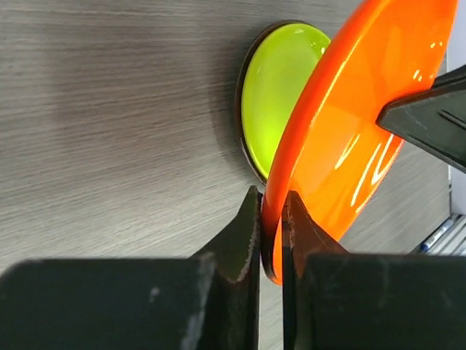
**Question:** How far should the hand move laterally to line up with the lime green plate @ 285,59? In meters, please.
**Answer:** right: 0.007

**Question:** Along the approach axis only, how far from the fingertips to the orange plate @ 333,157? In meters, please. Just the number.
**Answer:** 0.041

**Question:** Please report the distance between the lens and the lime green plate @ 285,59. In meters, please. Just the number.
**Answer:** 0.313

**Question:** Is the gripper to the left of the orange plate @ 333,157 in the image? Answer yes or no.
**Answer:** yes

